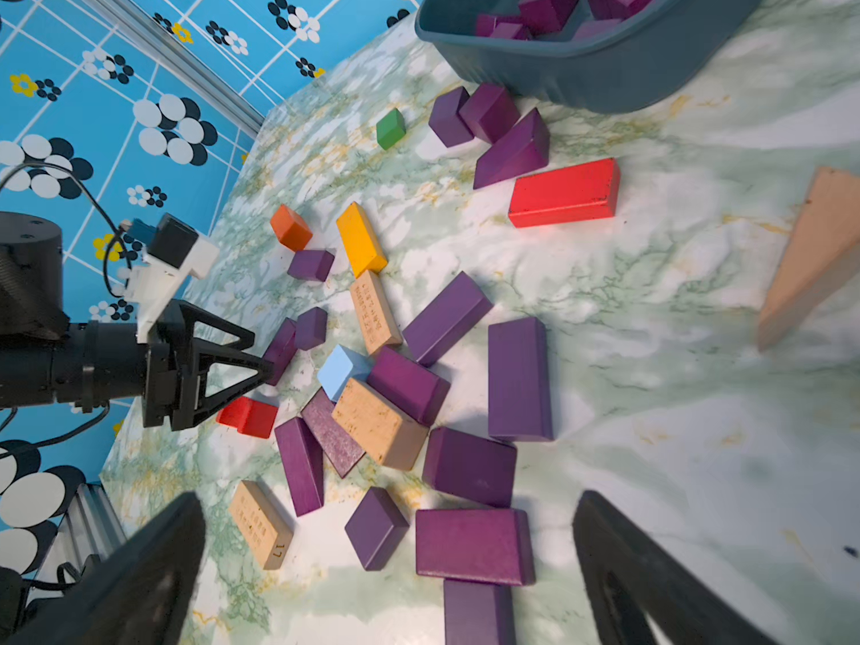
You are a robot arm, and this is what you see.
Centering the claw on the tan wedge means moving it sixteen centimetres to the right and four centimetres up.
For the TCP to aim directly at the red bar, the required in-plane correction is eleven centimetres to the right and four centimetres up.
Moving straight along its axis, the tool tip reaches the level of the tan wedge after seven centimetres.
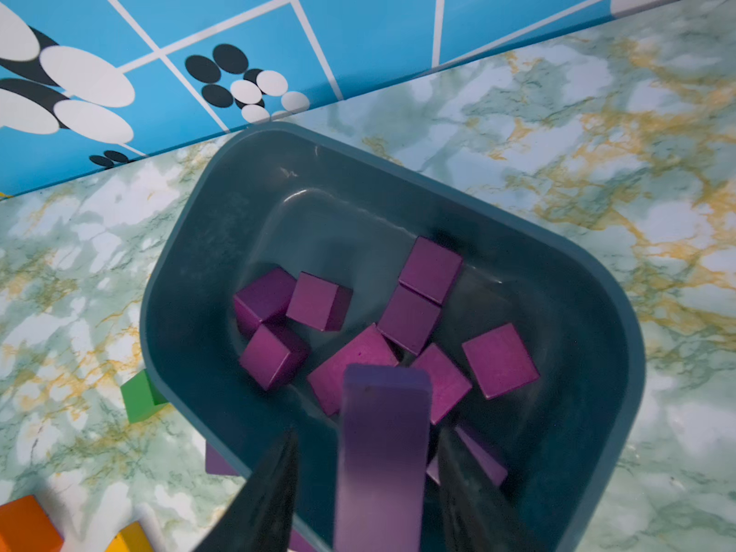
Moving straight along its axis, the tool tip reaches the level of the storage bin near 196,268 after thirteen centimetres.
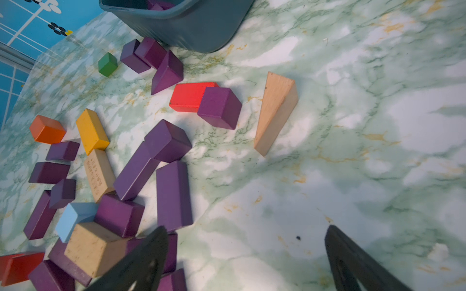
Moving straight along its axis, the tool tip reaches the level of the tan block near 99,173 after ten centimetres.
